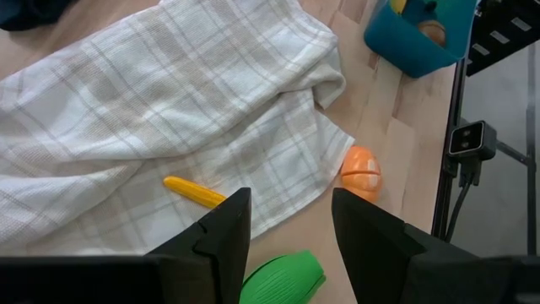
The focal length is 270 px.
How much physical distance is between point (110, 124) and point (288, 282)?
0.683 feet

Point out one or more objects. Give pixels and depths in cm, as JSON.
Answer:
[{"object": "checked cloth", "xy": [160, 118], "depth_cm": 25.5}]

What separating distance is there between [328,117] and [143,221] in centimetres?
23.7

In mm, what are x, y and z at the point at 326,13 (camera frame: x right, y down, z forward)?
(80, -204, 394)

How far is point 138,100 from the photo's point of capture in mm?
254

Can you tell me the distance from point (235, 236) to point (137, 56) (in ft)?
0.81

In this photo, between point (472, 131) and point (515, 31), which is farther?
point (515, 31)

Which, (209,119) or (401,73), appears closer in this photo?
(209,119)

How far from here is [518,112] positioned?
193.4 cm

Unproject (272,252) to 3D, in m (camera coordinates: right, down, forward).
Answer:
(0.000, 0.100, 0.277)

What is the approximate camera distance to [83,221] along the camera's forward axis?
22.6 centimetres

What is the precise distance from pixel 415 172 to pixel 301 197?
6.85 inches

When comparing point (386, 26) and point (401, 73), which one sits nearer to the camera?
point (386, 26)

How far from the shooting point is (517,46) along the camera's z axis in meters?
0.63

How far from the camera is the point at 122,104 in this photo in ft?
0.81

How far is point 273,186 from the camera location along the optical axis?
295 millimetres

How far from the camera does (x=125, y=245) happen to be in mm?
233

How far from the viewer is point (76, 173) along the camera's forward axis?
217 mm
